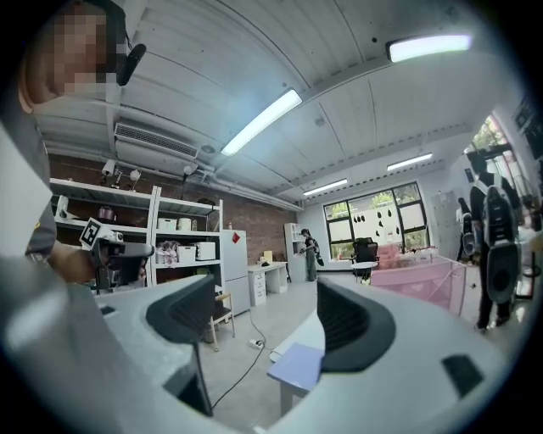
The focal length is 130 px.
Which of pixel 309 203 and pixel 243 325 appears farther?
pixel 309 203

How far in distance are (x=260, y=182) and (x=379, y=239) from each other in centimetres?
433.2

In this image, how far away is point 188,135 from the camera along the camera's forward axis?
1.620 metres

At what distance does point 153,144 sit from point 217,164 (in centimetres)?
130.4

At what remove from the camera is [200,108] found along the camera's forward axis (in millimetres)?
1247

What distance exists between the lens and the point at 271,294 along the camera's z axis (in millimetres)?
2898

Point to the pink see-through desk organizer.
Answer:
(415, 272)

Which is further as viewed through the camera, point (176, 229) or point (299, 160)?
point (299, 160)

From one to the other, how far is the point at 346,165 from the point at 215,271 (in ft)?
11.304

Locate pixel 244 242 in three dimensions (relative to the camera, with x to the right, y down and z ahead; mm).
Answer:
(-384, 456, 2381)

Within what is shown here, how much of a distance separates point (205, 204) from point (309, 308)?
100.45 inches

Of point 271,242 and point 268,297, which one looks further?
point 271,242

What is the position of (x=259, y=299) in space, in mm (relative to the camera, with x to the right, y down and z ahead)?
(-121, 1705, 2407)

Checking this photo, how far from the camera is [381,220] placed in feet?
11.364

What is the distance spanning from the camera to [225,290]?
5.873 ft

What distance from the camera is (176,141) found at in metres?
1.463

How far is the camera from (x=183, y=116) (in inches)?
50.76

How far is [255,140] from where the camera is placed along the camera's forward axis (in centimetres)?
194.0

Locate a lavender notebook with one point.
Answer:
(297, 364)
